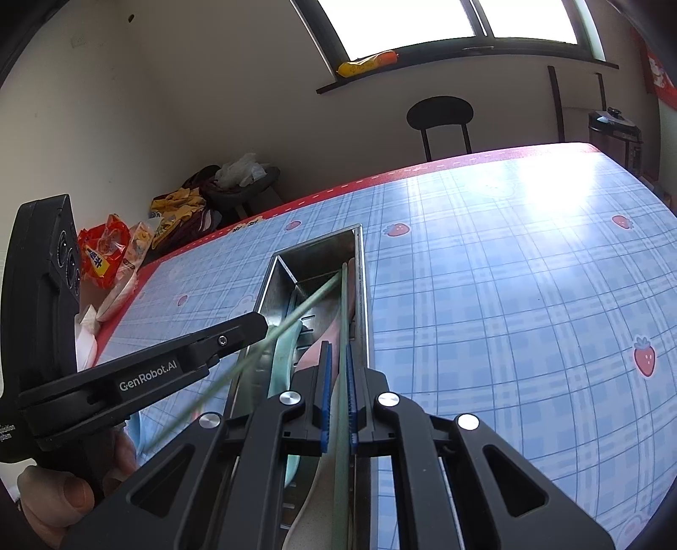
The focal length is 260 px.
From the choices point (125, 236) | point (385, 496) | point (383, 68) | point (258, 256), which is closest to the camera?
point (385, 496)

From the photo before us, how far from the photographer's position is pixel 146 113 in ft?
2.737

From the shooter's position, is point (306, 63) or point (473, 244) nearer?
point (473, 244)

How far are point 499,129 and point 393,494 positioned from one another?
1.235 m

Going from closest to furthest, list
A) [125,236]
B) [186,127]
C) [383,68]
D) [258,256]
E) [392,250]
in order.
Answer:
[392,250] < [258,256] < [125,236] < [383,68] < [186,127]

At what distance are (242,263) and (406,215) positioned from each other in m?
0.246

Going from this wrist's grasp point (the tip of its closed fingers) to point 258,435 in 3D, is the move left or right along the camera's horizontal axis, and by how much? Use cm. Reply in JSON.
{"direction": "left", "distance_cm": 2.2}

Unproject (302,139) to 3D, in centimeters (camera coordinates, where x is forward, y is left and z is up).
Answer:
(103.1, 15.4, 63.0)

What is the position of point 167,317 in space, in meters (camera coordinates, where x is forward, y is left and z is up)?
(0.368, 0.284, -0.060)

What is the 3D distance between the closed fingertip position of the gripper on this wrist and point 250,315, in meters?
0.060

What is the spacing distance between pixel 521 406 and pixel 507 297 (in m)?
0.083

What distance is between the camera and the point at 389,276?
0.760 feet

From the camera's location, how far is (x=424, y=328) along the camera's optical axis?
17.8 centimetres

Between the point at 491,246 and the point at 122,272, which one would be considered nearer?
the point at 491,246

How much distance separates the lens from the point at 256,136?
1044 mm

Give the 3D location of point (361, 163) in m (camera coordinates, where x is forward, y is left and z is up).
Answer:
(1.065, -0.109, 0.518)

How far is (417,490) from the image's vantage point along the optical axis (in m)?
0.040

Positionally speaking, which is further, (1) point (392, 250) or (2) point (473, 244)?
(1) point (392, 250)

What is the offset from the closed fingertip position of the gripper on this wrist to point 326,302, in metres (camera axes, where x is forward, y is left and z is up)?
(0.103, 0.010, 0.018)

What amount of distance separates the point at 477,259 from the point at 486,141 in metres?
1.027

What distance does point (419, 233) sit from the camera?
0.845 ft

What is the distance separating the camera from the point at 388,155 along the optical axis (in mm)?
1016

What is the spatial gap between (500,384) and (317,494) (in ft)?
0.399

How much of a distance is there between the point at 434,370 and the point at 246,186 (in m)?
1.020

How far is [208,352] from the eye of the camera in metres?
0.113

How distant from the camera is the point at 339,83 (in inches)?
32.73

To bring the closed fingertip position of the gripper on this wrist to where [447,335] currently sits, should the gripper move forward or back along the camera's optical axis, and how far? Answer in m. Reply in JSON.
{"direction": "forward", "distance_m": 0.037}
